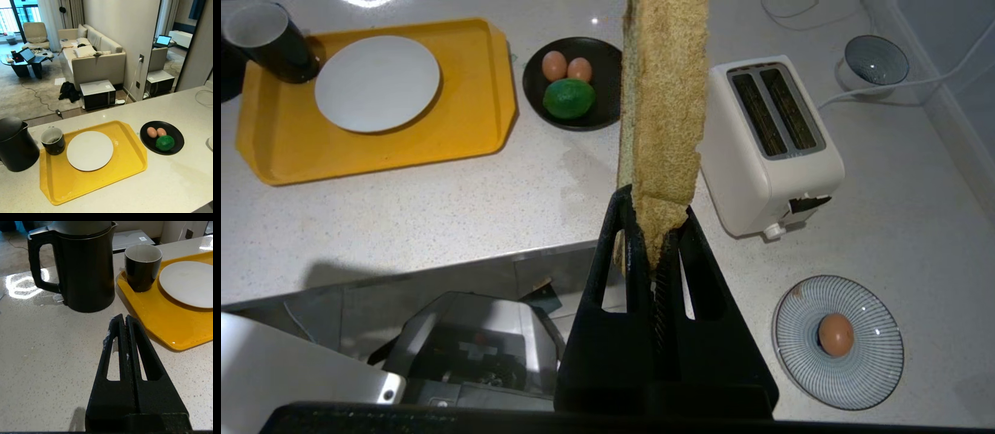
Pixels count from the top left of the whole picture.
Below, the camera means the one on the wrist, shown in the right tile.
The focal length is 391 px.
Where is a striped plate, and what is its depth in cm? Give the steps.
Position in the image: (874, 374)
Opposite edges: (796, 385), (881, 300)
Apparent size = √((881 - 796)² + (385 - 300)²) = 120 px
Real size ≈ 18.0 cm
Depth = focal length · real size / apparent size = 391 · 18.0 / 120 = 58.6 cm
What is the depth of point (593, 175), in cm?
64.8
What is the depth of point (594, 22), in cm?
76.8
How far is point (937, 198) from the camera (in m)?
0.669
